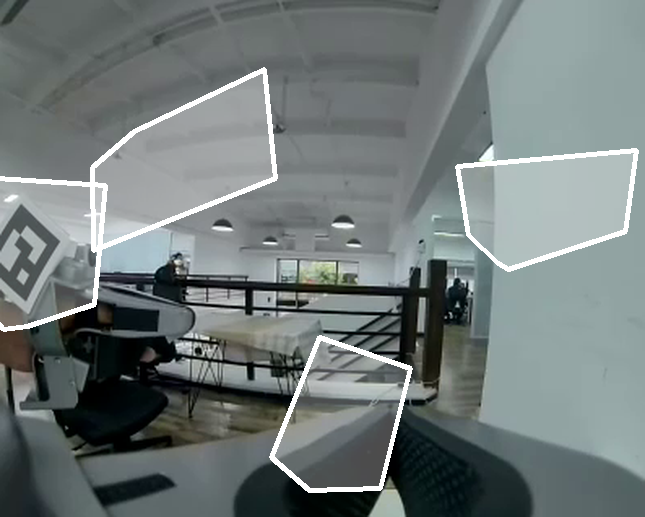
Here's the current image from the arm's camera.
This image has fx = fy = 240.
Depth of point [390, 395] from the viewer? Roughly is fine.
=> 1.9 m
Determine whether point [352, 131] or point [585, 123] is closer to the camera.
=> point [585, 123]
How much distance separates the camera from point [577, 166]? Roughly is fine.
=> 0.4 m
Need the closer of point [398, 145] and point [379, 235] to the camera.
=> point [398, 145]
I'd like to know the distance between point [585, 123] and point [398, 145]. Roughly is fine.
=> 4.7 m
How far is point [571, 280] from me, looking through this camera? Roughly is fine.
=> 0.4 m
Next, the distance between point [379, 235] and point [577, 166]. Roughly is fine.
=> 5.6 m
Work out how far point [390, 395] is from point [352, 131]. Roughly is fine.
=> 4.2 m
